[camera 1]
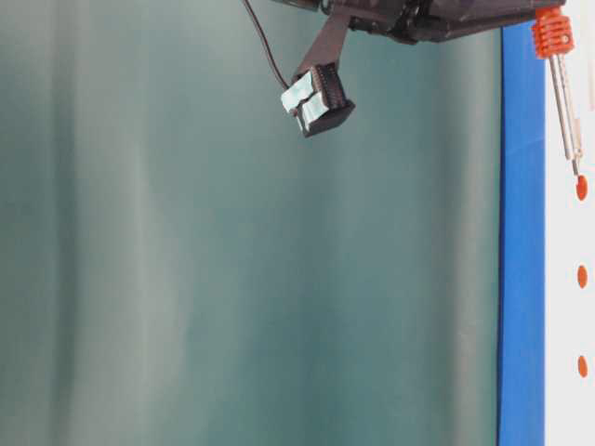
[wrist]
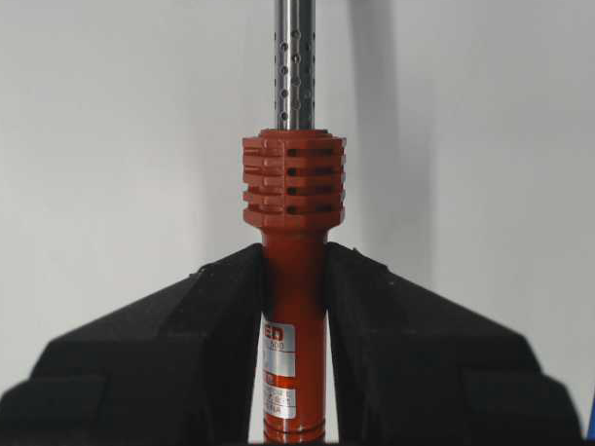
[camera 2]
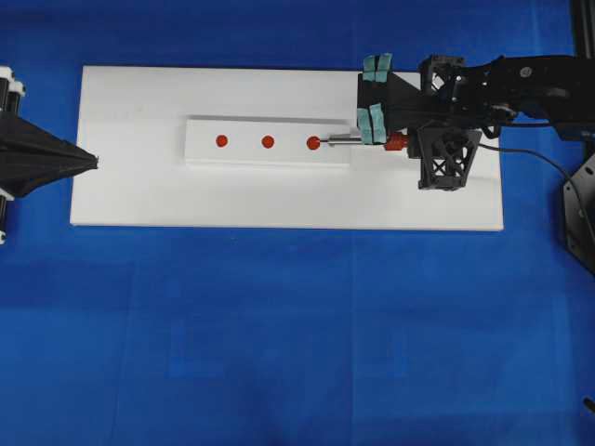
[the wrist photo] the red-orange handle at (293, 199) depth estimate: 147 mm
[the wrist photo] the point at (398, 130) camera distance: 202 mm
